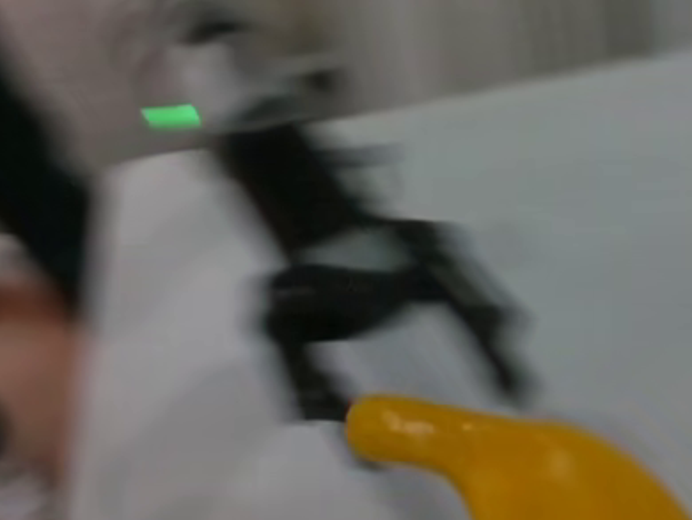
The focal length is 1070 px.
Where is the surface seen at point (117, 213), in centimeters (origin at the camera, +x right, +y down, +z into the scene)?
(-15.9, -3.3, 76.4)

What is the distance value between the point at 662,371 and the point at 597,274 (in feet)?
0.29

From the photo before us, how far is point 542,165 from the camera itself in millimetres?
718

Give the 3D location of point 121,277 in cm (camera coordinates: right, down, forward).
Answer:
(-14.2, 1.1, 69.5)

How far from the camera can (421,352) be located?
0.58 metres

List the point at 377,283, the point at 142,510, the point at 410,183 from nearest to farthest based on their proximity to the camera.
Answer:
the point at 377,283, the point at 142,510, the point at 410,183

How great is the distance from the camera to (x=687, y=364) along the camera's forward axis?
53.4 cm

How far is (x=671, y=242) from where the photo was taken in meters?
0.62

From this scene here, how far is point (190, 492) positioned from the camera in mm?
525

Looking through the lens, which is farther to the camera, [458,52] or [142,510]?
[458,52]

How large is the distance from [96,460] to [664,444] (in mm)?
279

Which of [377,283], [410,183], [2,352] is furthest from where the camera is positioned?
[2,352]

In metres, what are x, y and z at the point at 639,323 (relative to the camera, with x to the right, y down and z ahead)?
(0.156, 0.034, 0.566)

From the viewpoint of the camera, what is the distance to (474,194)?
0.70m

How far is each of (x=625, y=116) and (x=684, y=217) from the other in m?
0.14

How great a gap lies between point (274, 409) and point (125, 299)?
156 millimetres

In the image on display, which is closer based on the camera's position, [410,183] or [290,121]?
[290,121]

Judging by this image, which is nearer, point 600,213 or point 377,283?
point 377,283

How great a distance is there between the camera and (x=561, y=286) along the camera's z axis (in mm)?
605

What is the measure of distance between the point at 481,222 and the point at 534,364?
142 millimetres

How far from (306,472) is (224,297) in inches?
6.50

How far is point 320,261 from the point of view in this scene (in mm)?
450

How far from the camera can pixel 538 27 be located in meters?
1.47
